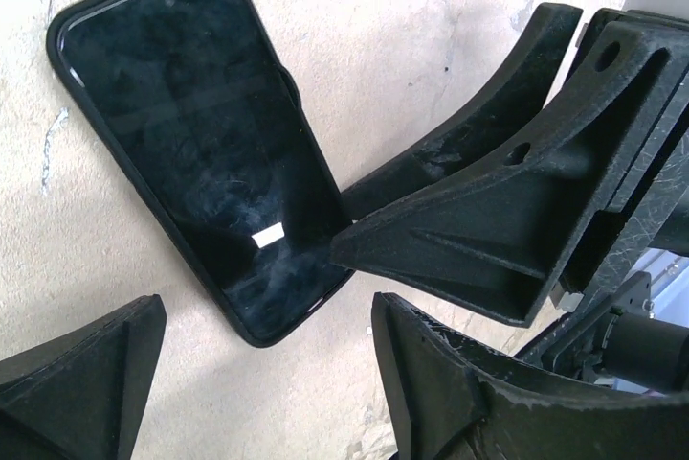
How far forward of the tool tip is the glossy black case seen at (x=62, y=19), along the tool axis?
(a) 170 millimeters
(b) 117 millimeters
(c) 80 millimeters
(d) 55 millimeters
d
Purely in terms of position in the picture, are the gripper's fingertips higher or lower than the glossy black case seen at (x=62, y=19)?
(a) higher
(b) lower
b
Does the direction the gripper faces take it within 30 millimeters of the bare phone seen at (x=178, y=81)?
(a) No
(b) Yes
a
